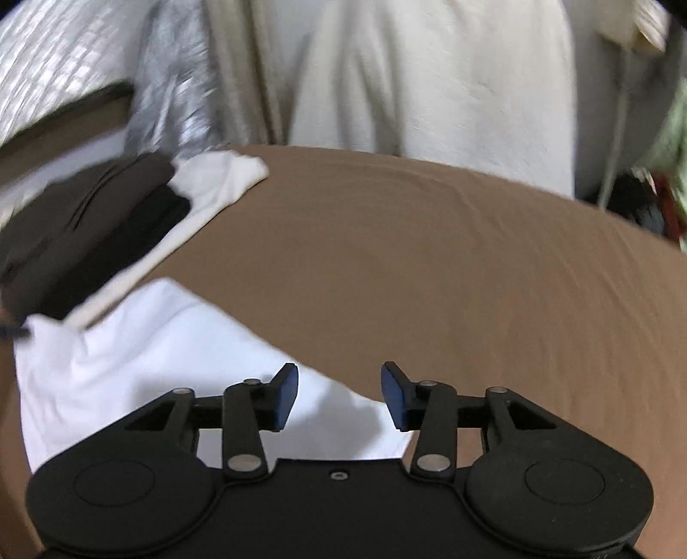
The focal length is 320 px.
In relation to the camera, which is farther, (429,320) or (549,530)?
(429,320)

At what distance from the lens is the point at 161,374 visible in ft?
0.89

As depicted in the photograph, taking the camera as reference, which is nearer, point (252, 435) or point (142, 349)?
point (252, 435)

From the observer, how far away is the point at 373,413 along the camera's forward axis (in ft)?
0.77

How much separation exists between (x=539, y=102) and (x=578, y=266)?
49.0cm

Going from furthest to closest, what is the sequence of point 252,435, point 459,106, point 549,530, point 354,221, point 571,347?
1. point 459,106
2. point 354,221
3. point 571,347
4. point 252,435
5. point 549,530

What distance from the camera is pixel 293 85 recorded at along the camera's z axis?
115.3 centimetres

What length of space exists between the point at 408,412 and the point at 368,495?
0.05 metres

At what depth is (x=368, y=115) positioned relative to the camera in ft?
2.51

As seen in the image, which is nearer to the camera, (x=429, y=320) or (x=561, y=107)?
(x=429, y=320)

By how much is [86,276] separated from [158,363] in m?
0.17

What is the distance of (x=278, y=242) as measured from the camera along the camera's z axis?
1.402ft

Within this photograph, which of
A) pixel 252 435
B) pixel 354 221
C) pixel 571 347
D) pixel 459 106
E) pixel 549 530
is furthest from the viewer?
pixel 459 106

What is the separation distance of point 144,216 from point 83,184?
164mm

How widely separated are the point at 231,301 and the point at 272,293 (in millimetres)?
47

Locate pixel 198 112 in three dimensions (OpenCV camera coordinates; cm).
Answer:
(-51.7, -70.9, 96.3)

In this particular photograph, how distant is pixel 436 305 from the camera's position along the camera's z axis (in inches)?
12.78

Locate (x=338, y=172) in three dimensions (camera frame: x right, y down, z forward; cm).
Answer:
(0.2, -25.3, 58.9)

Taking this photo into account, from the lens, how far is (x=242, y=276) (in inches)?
15.02

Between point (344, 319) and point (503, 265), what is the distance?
21.8cm

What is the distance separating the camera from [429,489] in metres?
0.05

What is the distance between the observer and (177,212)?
43.3cm

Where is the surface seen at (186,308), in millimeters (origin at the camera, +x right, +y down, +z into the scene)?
(-169, 7, 332)
